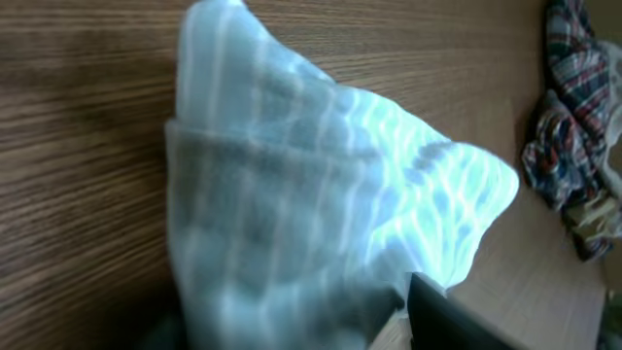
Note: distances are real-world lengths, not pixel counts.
**Question:** Based on this photo, what's the distance between the spot at pixel (383, 65) and the spot at pixel (495, 141)? Reply in plain English.
**Answer:** About 0.168 m, straight-line.

**Question:** Tell me how far into the scene the spot at pixel (338, 75) sits, measured from the camera. Reply in plain English.
**Answer:** It's roughly 0.151 m from the lens.

**Question:** quick q: the spot at pixel (450, 331) under 0.1 m from the cam?
**Answer:** yes

**Question:** How far off is the spot at pixel (137, 197) from the spot at pixel (450, 331)? Reply in plain English.
**Answer:** The distance is about 0.089 m.

